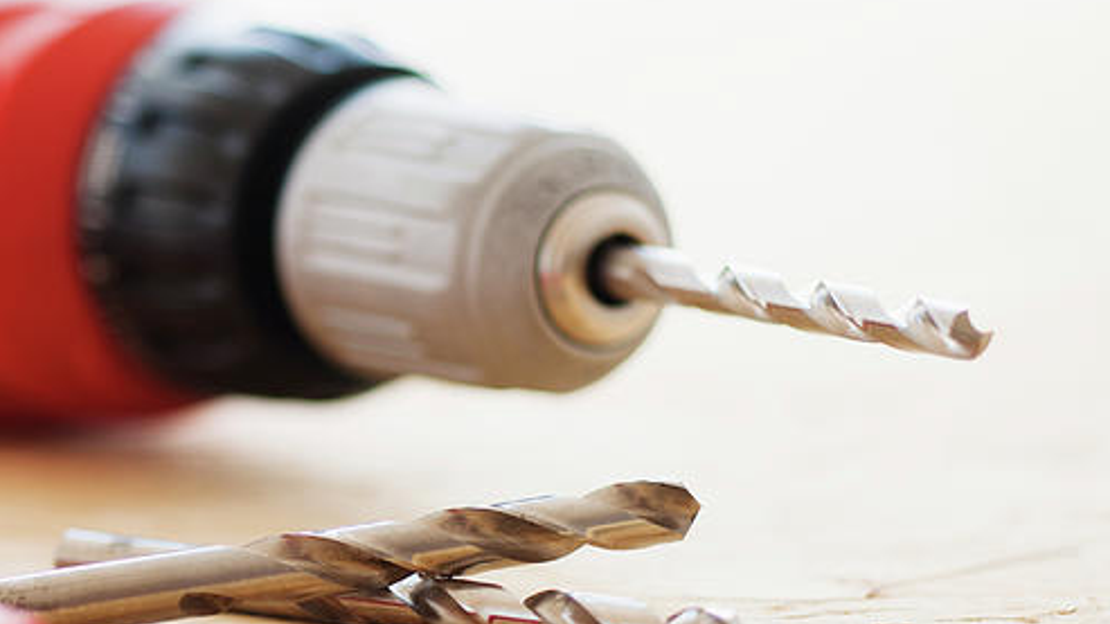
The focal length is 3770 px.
Query: How wide is the drill bit tip near (784,302), for grasping purposes?
Result: Best guess: 0.5 cm.
